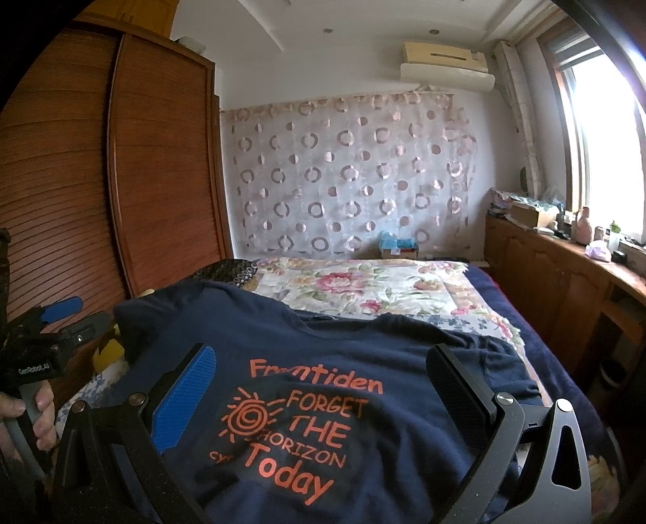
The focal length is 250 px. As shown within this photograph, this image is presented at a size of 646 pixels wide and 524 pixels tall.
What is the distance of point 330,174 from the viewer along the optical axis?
2.00 metres

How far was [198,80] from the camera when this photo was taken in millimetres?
951

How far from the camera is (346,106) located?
175.9 centimetres

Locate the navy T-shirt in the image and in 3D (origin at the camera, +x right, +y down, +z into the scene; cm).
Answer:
[323, 403], at (0.3, 15.4, 27.3)

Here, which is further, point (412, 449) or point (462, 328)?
point (462, 328)

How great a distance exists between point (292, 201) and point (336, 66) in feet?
4.45

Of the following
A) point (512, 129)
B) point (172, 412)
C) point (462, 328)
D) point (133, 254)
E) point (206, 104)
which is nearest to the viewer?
point (172, 412)

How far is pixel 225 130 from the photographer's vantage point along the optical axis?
6.583 ft

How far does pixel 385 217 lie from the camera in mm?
2047

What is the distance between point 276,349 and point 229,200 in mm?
2230

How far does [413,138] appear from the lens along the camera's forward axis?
5.753 ft

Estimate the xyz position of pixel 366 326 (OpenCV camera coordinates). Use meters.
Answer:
(0.076, 0.087, 0.411)

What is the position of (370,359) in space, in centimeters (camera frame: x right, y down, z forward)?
(7.1, 12.1, 34.0)

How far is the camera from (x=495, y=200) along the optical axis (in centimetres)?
172.9

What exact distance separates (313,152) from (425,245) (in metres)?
1.26

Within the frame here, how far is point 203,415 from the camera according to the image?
0.24m

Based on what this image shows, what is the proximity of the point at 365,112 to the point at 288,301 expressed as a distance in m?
1.70

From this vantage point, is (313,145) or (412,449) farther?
(313,145)

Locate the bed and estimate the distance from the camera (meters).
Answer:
(403, 290), 1.147 meters
